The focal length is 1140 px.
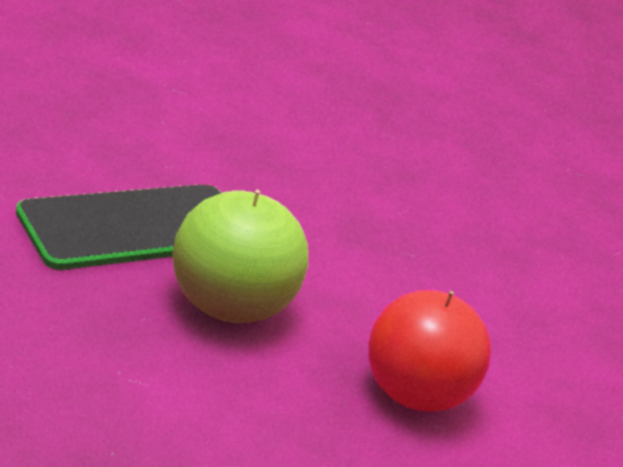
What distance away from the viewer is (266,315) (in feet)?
2.21

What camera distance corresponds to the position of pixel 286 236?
2.171 ft

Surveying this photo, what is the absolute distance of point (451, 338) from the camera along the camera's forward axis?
2.064 ft

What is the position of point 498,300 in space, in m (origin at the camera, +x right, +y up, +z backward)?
(0.130, -0.047, -0.783)

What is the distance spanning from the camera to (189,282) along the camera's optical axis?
66.2 cm

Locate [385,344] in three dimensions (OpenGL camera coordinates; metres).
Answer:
(0.042, -0.063, -0.639)

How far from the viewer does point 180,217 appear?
0.76 metres

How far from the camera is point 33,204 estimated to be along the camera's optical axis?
73.2 cm

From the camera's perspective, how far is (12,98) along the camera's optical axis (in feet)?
2.79

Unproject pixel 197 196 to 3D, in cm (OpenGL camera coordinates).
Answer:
(-7.8, 2.5, -78.6)

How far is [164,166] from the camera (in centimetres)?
82.4

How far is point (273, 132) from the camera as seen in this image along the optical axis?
35.65 inches
